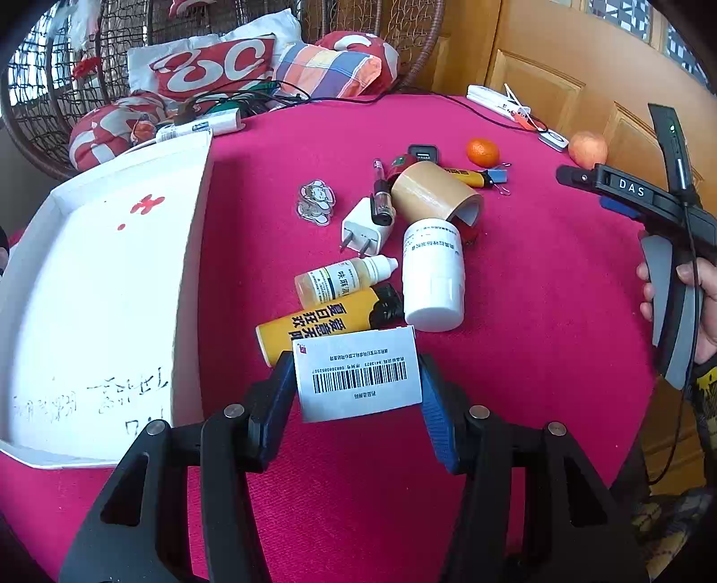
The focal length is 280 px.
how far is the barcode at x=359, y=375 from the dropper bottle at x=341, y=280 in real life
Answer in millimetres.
approx 64 millimetres

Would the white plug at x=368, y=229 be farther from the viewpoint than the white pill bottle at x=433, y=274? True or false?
true

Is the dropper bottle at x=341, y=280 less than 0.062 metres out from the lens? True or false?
false

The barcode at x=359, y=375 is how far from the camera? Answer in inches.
The depth is 3.7 inches.

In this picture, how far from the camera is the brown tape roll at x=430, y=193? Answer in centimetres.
Depth: 16.5 centimetres.

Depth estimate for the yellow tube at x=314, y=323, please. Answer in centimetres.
Estimated at 13.7 centimetres.

